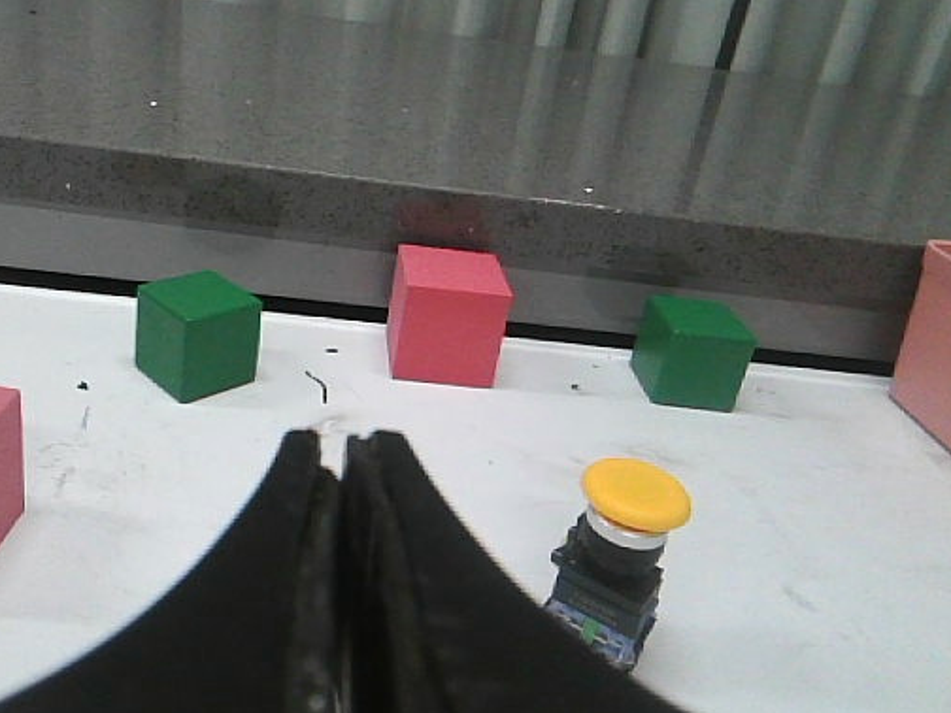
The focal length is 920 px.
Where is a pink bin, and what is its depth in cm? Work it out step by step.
Position in the image: (925, 372)
Edges: (923, 259), (923, 427)
Size in the image = 427 − 259 = 168 px
Physical size ≈ 10.0 cm
Distance = focal length × physical size ÷ size in the image = 920 × 10.0 ÷ 168 = 54.8 cm
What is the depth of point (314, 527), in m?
0.099
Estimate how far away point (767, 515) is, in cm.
45.1
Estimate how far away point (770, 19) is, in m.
1.139
